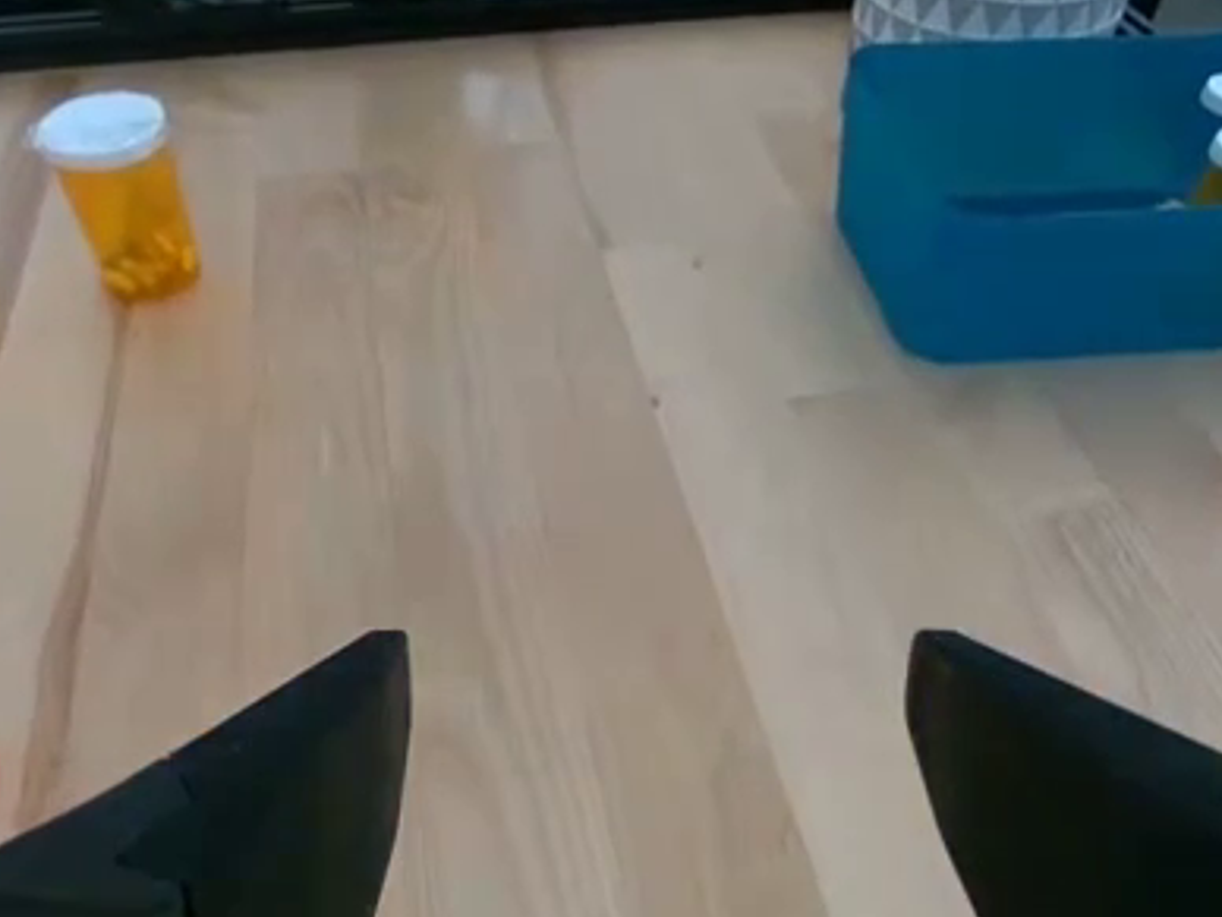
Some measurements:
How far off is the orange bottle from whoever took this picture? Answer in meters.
Maybe 0.365 meters.
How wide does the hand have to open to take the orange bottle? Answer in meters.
0.039 meters, roughly.
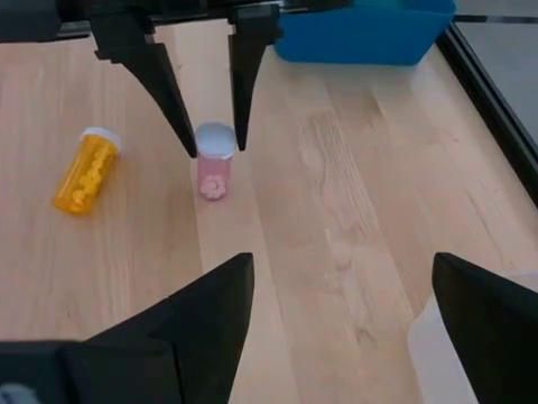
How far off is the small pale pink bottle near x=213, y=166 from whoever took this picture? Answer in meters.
Maybe 0.239 meters.
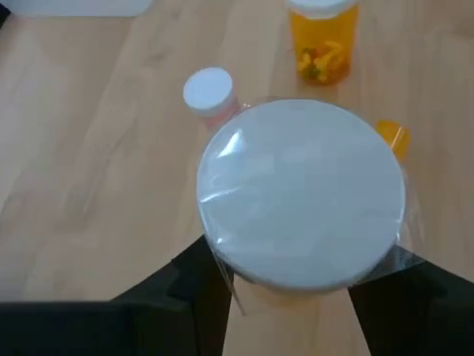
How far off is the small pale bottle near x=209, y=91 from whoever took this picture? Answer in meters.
Maybe 0.160 meters.
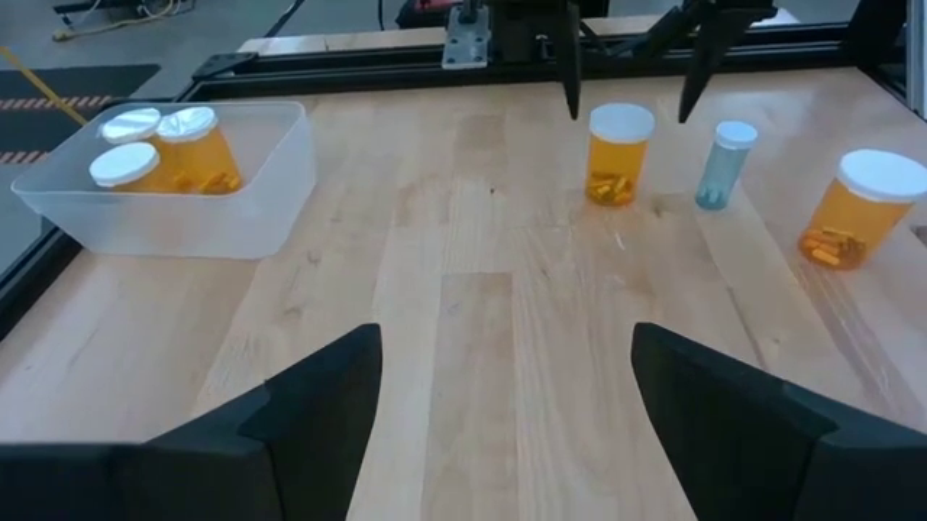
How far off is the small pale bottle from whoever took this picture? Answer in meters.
Maybe 0.327 meters.
